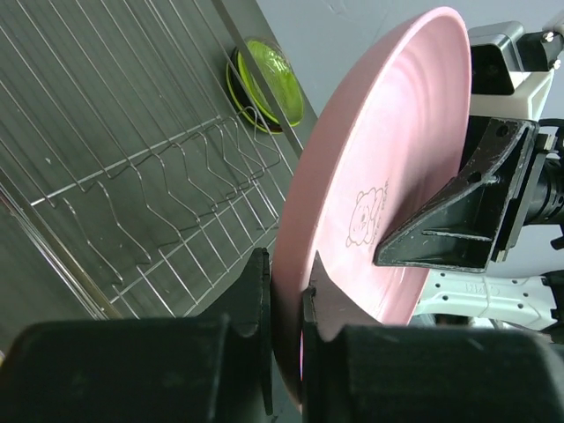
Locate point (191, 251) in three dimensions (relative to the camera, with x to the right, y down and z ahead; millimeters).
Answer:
(-117, 49, 423)

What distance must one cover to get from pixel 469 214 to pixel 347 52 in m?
0.56

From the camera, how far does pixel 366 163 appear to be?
171mm

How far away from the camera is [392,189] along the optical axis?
20.7cm

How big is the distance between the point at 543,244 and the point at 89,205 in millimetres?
798

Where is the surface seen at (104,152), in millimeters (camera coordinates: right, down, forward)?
(-198, -64, 371)

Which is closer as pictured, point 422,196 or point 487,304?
point 422,196

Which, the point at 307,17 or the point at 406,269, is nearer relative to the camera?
the point at 406,269

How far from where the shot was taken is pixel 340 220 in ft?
0.54

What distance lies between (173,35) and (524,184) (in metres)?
0.48

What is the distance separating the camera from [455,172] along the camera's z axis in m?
0.24

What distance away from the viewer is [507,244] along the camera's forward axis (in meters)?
0.23

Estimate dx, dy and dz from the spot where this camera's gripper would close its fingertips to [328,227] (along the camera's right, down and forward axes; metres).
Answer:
(0.018, -0.012, 0.007)

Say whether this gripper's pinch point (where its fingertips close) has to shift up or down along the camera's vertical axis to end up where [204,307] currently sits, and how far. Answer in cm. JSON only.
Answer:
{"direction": "down", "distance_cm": 9.7}

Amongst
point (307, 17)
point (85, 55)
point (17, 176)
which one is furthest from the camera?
point (307, 17)

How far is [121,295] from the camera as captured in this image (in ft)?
1.14

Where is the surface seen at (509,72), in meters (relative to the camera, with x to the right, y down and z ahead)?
(0.145, -0.091, 0.222)

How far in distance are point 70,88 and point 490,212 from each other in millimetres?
409

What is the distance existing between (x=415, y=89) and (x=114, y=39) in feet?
1.29

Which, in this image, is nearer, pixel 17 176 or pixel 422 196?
pixel 422 196

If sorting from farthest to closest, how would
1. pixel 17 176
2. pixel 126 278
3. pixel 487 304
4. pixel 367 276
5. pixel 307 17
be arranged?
pixel 307 17, pixel 487 304, pixel 126 278, pixel 17 176, pixel 367 276

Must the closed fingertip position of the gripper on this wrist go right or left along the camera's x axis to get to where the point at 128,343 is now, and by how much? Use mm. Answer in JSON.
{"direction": "left", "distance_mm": 16}

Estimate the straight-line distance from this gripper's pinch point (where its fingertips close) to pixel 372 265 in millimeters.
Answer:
82

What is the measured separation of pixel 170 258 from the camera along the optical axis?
1.309ft

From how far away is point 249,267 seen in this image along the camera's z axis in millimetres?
119

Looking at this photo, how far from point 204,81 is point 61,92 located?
206 millimetres

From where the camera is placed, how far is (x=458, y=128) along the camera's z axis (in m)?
0.22
